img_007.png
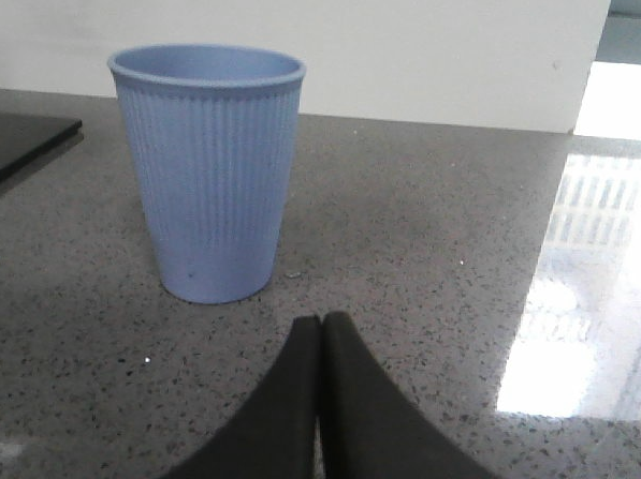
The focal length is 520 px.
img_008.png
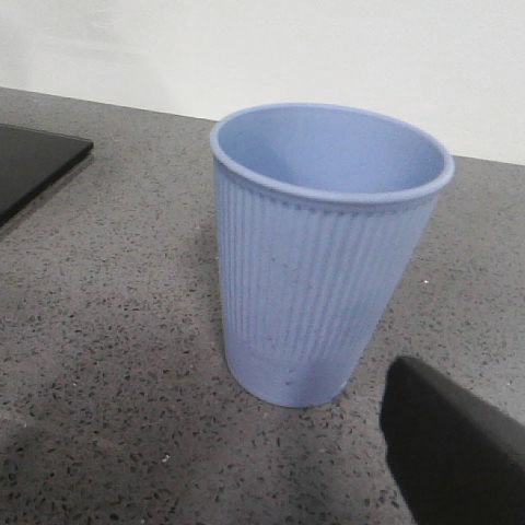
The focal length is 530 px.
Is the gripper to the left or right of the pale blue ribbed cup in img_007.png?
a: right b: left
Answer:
a
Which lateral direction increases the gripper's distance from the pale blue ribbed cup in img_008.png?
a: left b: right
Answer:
a
